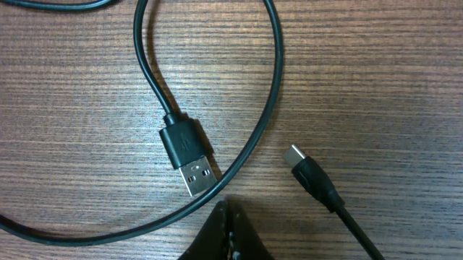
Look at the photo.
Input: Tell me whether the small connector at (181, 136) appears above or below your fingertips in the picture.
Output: above
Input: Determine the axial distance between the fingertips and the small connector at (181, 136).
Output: 13 millimeters
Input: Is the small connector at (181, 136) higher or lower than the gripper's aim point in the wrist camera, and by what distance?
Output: 28 millimeters up
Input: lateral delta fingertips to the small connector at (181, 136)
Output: 20 millimeters left
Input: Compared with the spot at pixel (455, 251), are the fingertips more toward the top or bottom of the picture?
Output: top
